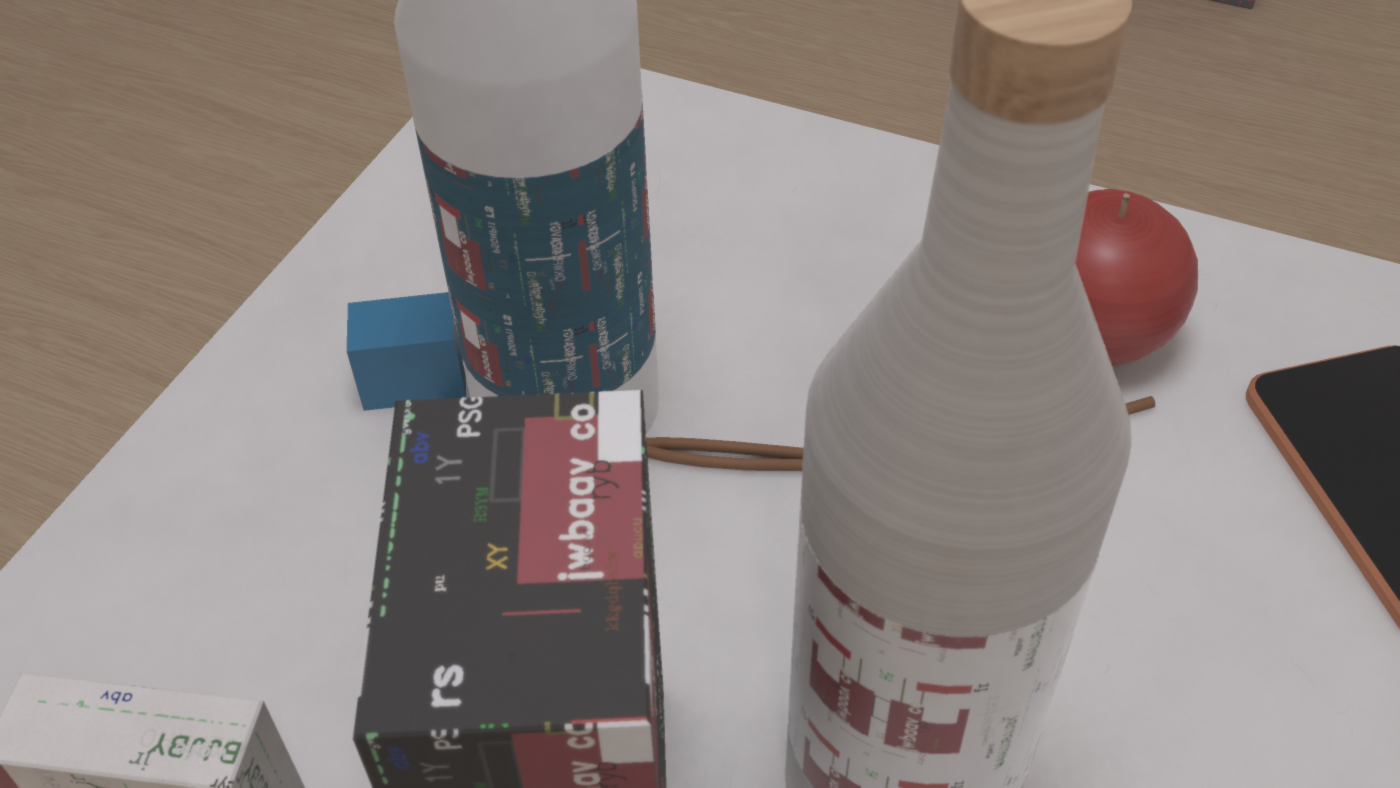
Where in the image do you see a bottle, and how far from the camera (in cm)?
(965,436), 30.9 cm

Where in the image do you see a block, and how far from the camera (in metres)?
[404,350], 0.573 metres

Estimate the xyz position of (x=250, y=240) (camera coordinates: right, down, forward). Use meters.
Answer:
(-0.492, -0.168, 1.601)

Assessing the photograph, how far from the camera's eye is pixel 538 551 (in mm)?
356

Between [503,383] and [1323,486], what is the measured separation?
0.310 m

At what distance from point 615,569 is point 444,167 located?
0.574 ft

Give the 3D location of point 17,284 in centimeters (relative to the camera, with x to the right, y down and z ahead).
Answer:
(-72.8, -11.7, 156.1)

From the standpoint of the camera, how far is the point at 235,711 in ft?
1.316

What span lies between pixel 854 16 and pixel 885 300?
5.301 ft

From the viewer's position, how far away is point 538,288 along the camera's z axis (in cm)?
49.7

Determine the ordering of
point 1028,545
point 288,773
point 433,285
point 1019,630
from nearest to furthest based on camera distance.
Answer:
point 1028,545, point 1019,630, point 288,773, point 433,285

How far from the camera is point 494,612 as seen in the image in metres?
0.345

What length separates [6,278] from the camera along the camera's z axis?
1568 millimetres

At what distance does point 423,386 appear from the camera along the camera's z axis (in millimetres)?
590

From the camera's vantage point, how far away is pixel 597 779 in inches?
13.53

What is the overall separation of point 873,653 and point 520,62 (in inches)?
7.87

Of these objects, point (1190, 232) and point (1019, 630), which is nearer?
point (1019, 630)

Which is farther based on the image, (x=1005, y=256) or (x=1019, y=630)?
(x=1019, y=630)

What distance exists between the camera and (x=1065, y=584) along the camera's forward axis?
1.127 ft
